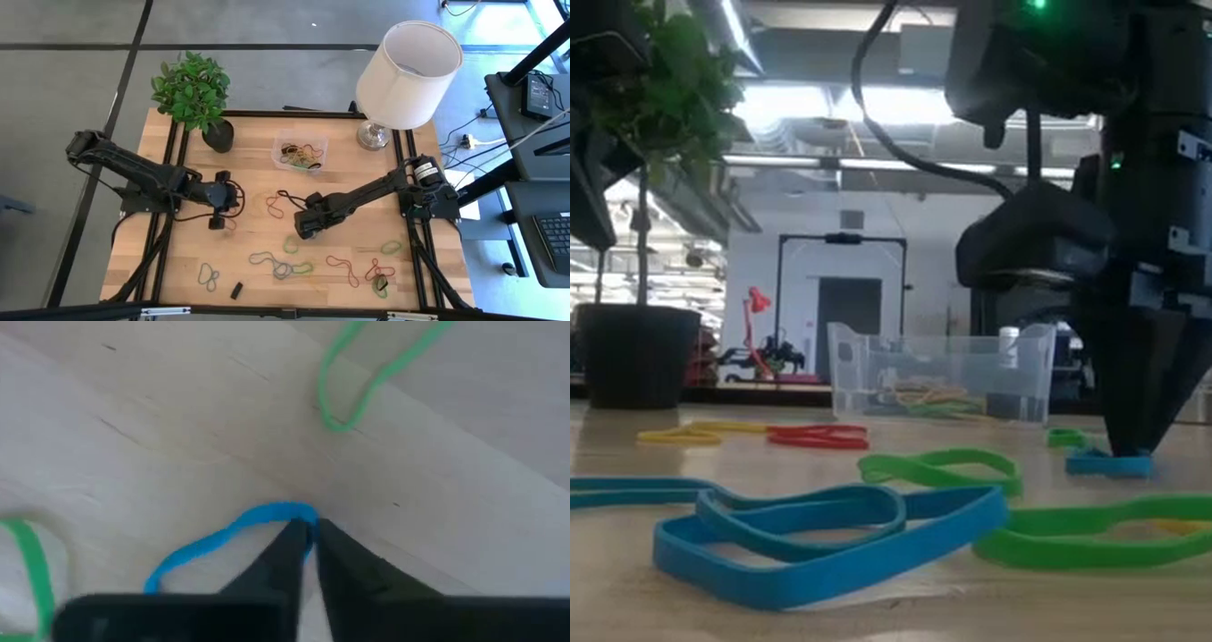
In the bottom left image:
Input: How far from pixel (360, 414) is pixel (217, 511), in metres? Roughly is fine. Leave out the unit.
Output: 0.06
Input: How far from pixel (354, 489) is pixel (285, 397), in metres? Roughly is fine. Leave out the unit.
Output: 0.04
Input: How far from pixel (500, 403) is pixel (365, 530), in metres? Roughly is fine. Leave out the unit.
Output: 0.06
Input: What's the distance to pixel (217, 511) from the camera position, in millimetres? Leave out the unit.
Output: 104
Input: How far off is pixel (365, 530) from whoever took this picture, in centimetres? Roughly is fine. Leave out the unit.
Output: 10
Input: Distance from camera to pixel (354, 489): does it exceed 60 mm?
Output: yes
